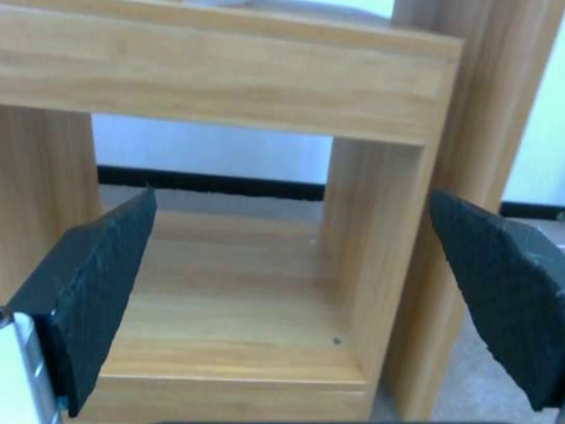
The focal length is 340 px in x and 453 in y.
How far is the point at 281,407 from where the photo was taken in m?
0.562

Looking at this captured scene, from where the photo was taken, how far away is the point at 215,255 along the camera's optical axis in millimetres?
743

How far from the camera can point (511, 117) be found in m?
0.397

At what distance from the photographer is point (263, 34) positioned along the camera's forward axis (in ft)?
1.029

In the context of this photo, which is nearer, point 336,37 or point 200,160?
point 336,37

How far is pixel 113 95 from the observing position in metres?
0.327

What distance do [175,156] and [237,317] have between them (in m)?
0.629

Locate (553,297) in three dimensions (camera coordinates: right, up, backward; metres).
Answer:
(0.062, -0.015, -0.080)

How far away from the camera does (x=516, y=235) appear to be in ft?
0.309

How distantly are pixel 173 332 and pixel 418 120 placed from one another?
0.458 m

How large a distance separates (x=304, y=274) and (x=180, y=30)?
0.515 m

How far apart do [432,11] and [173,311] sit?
590 millimetres

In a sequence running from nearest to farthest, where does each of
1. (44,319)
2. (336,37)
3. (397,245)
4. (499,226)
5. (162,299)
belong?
(44,319), (499,226), (336,37), (397,245), (162,299)

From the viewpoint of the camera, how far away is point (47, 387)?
0.071m

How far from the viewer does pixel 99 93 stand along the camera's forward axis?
32.6cm

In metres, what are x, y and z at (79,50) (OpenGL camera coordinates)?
(-0.194, 0.116, -0.308)

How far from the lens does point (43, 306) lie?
7.1cm

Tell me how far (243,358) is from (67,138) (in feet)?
1.550

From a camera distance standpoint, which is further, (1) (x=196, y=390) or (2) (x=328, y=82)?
(1) (x=196, y=390)

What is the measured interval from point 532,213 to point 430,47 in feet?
4.317

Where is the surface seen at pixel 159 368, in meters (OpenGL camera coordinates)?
(-0.195, -0.186, -0.529)

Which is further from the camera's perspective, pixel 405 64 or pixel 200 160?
pixel 200 160

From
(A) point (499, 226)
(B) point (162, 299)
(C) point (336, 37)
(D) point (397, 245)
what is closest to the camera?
(A) point (499, 226)
